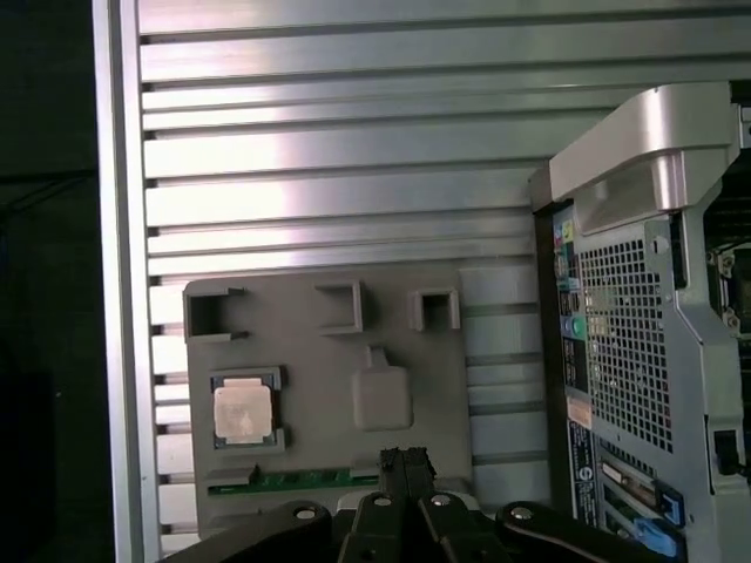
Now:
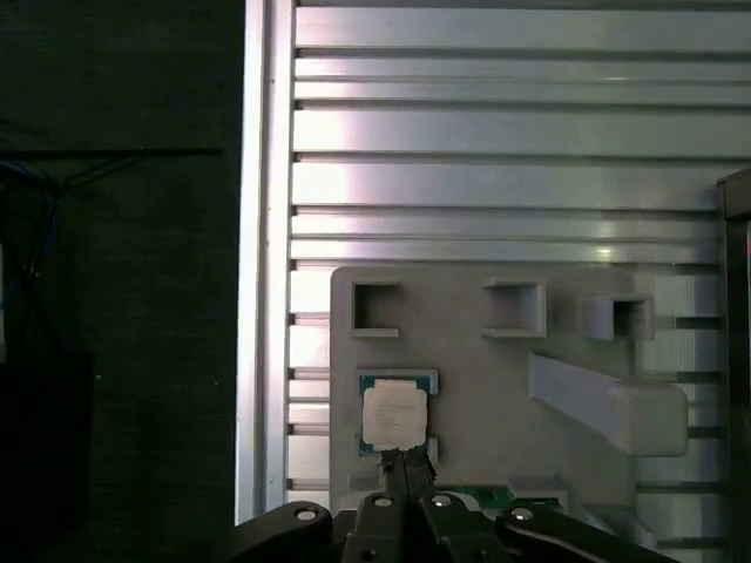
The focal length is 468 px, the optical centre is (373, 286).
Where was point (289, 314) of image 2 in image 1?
[151, 326]
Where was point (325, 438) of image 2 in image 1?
[188, 435]
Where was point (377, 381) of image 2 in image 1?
[226, 381]
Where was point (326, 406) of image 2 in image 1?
[188, 407]
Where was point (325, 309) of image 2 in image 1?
[181, 319]
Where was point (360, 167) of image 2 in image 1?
[208, 188]
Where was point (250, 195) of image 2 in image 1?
[109, 220]
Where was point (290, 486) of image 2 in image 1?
[165, 480]
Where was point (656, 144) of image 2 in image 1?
[475, 149]
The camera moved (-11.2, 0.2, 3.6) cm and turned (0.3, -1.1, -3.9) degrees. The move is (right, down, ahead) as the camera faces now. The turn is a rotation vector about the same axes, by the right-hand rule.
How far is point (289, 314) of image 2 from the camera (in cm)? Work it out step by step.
Match in image 1: (151, 326)
Lens distortion: small
Without the rotation = (151, 326) rotated by (-0.3, 1.1, 3.9) degrees = (160, 313)
Disparity in x = 160 - 289 = -129 px
Pixels from centre = 160 - 373 = -213 px
Depth = (focal length * move right - pixels from centre * move ahead) / disparity = (468 * (-11.2) - (-213) * 3.6) / (-129) = (-5241.6 - (-766.8)) / (-129) = -4474.8 / (-129) = 34.7 cm
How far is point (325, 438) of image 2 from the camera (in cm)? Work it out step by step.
Match in image 1: (188, 435)
Lens distortion: small
Without the rotation = (188, 435) rotated by (-0.3, 1.1, 3.9) degrees = (188, 424)
Disparity in x = 188 - 325 = -137 px
Pixels from centre = 188 - 373 = -185 px
Depth = (focal length * move right - pixels from centre * move ahead) / disparity = (468 * (-11.2) - (-185) * 3.6) / (-137) = (-5241.6 - (-666)) / (-137) = -4575.6 / (-137) = 33.4 cm
